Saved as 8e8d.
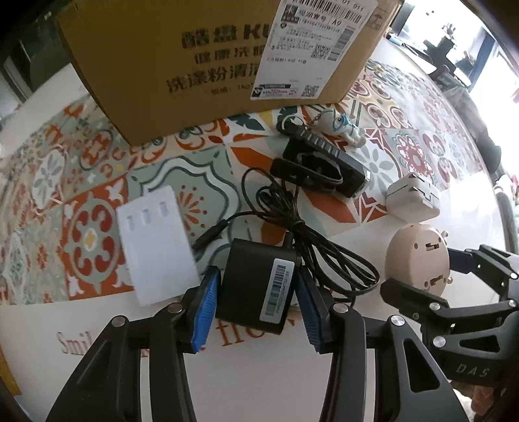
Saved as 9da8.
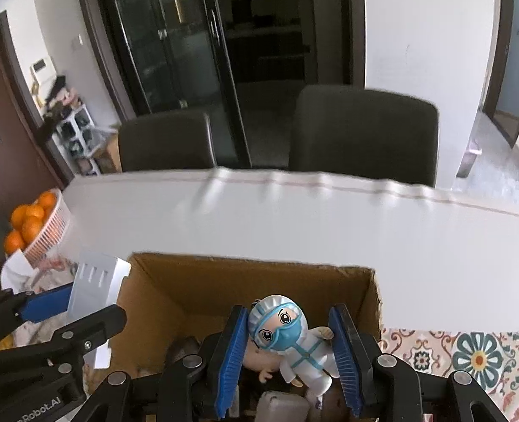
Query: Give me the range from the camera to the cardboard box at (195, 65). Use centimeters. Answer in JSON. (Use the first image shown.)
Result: {"estimate_cm": 9.9}
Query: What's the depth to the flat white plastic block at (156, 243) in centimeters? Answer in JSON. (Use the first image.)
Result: {"estimate_cm": 12.2}
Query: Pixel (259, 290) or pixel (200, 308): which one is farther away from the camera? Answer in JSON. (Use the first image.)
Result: {"estimate": "pixel (259, 290)"}
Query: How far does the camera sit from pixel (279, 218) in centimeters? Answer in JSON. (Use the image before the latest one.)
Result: {"estimate_cm": 14.0}
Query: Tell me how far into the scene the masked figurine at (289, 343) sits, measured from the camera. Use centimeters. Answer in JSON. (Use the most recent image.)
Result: {"estimate_cm": 9.7}
